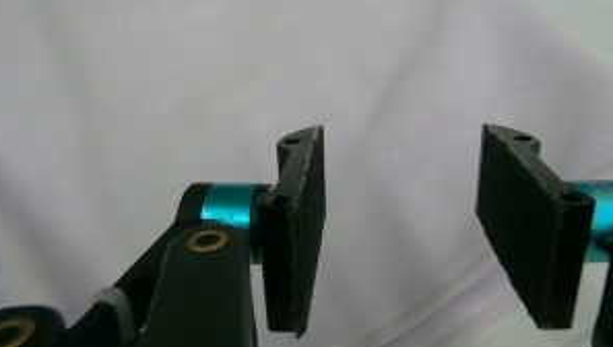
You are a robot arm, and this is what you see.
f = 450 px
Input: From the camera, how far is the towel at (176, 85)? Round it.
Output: 22 centimeters.
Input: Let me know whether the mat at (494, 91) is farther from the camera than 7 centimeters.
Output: Yes.
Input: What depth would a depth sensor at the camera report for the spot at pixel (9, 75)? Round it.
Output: 24 centimeters.
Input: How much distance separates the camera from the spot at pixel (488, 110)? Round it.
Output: 18 centimeters.
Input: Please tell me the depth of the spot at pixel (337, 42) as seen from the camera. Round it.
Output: 21 centimeters.
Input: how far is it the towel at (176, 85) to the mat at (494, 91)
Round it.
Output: 14 centimeters.
